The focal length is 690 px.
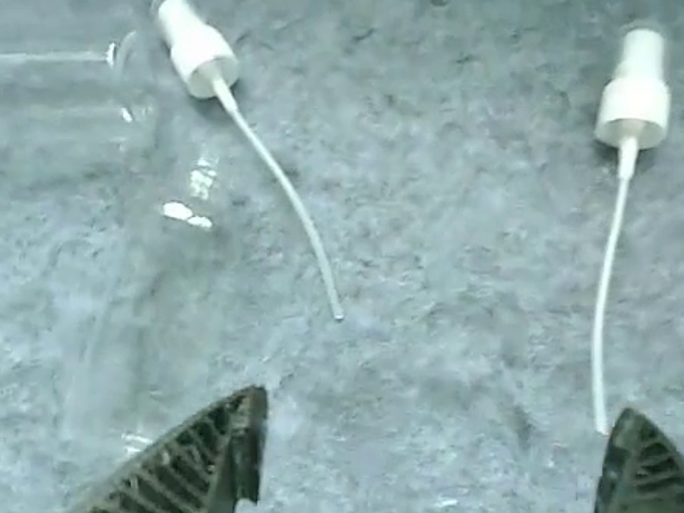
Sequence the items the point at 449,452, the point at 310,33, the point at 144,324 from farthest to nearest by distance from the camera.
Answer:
the point at 310,33 > the point at 144,324 > the point at 449,452

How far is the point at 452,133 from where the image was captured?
0.268 meters

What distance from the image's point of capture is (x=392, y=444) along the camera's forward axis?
0.795 ft

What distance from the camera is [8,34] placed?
307mm

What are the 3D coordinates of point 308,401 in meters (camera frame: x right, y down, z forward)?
(-0.012, 0.053, 0.250)

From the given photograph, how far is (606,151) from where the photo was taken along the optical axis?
0.258 metres

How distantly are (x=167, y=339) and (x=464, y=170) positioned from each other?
130 mm

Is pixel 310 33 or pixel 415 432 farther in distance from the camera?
pixel 310 33

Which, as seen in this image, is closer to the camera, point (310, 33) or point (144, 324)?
point (144, 324)

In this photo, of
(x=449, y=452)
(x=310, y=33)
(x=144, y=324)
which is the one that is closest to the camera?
(x=449, y=452)

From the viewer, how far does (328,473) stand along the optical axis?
24.3 cm

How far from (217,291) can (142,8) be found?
0.431 ft

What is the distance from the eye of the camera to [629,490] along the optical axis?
0.098 metres

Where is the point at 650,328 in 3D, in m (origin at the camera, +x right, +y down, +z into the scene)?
(0.106, 0.025, 0.241)

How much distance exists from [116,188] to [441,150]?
0.131 m

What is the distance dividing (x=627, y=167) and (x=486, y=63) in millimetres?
68

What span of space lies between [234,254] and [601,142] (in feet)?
0.468

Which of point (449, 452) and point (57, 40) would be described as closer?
point (449, 452)

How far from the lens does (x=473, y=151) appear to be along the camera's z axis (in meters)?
0.265

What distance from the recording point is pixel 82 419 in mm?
258

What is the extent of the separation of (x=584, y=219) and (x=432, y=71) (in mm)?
82

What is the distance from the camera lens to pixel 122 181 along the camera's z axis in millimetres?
282

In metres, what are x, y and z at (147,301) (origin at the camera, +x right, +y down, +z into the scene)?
(-0.076, 0.017, 0.267)
